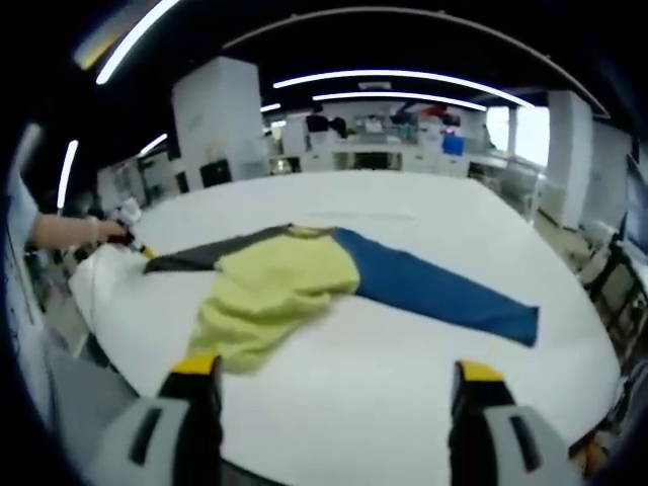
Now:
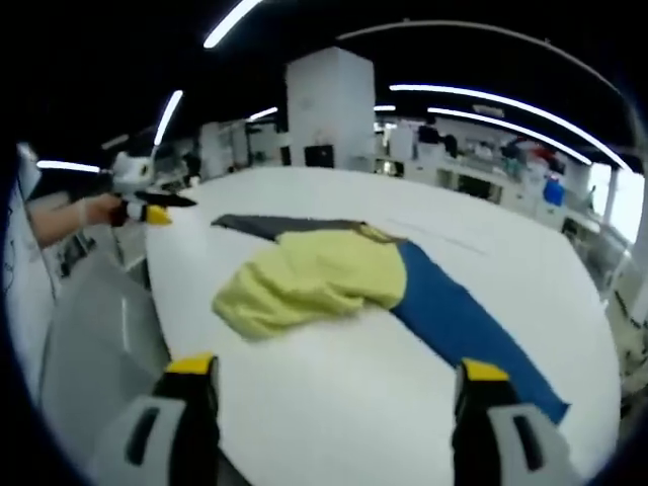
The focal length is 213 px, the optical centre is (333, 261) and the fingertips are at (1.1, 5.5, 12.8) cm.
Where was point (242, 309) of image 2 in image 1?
[223, 347]
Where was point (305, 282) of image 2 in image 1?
[270, 297]
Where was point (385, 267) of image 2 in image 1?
[331, 258]
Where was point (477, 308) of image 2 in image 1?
[424, 264]
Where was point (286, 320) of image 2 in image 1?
[270, 340]
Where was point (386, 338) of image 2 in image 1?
[364, 319]
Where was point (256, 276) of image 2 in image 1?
[221, 309]
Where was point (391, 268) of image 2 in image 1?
[336, 258]
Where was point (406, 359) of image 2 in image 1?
[392, 328]
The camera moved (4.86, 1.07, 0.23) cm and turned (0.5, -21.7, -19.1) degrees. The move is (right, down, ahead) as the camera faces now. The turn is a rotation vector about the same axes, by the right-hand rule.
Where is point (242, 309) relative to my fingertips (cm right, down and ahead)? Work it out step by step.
In image 1: (223, 347)
Lens distortion: too large to triangulate
Depth ~ 26.1 cm
Right of the camera ~ -12.1 cm
Down from the camera ~ 6.4 cm
From the fingertips = (right, down, depth) - fingertips = (-12.1, 6.4, 26.1) - (1.1, 5.5, 12.8) = (-13.2, 0.9, 13.3) cm
Between the fingers? no
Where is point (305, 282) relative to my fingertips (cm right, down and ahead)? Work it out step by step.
In image 1: (270, 297)
Lens distortion: small
Corrected for the turn = (270, 297) rotated by (-0.5, 21.7, 19.1) degrees = (343, 289)
Shift in x = 343 - 305 = 38 px
Pixels from centre = 343 - 333 = 10 px
Depth = (focal length * move right - pixels from centre * move ahead) / shift = (213 * 4.86 - 10 * 0.23) / 38 = (1035.18 - 2.3) / 38 = 1032.88 / 38 = 27.2 cm
Right of the camera = (x - centre x) * depth / focal length = (305 - 333) * 27.2 / 213 = -3.6 cm
Down from the camera = (y - centre y) * depth / focal length = (282 - 261) * 27.2 / 213 = 2.7 cm
From the fingertips = (right, down, depth) - fingertips = (-3.6, 2.7, 27.2) - (1.1, 5.5, 12.8) = (-4.7, -2.8, 14.4) cm
Between the fingers? no
